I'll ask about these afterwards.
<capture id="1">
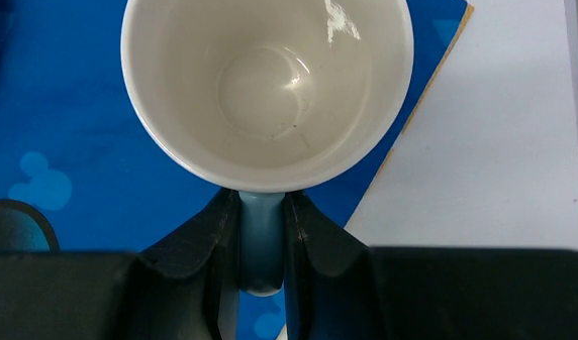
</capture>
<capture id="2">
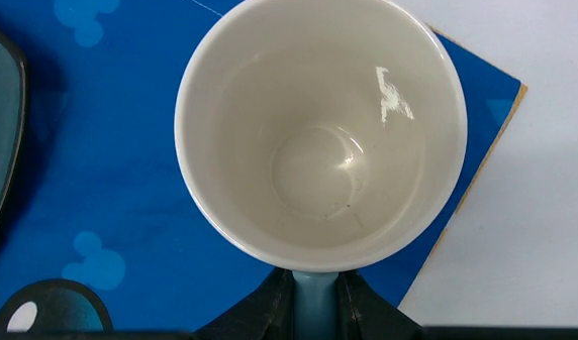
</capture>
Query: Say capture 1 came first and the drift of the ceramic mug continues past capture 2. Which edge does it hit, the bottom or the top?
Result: the bottom
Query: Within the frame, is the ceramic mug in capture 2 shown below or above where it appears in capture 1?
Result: below
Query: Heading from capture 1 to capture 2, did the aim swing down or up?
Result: up
